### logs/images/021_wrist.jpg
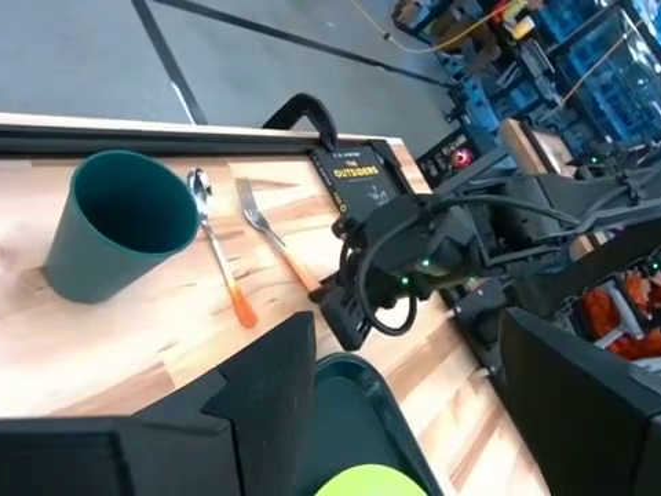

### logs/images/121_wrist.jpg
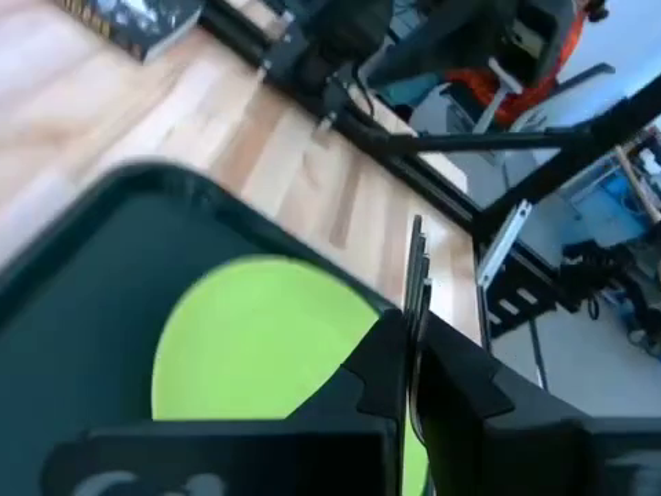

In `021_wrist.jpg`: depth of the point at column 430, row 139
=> Looks like 3.47 m.
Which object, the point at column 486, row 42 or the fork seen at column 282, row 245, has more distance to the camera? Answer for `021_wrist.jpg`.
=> Looks like the point at column 486, row 42.
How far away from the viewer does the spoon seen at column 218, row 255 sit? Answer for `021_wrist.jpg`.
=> Depth: 0.46 m.
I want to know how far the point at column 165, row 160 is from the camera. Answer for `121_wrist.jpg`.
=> It's roughly 0.43 m from the lens.
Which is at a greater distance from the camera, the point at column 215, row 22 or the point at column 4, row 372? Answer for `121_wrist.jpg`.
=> Farther: the point at column 215, row 22
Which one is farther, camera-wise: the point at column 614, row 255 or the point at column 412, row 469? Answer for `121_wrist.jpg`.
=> The point at column 614, row 255, by depth.
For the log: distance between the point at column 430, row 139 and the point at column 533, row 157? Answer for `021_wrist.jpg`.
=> Looks like 1.73 m.
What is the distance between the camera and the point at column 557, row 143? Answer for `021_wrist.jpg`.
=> The point at column 557, row 143 sits about 2.29 m away.
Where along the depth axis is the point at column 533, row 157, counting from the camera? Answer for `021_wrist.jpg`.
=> 1.81 m, roughly.
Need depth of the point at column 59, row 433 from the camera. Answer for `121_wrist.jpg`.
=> The depth is 0.26 m.
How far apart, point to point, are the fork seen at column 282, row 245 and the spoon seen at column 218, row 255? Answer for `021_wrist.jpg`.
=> Roughly 0.09 m in a straight line.
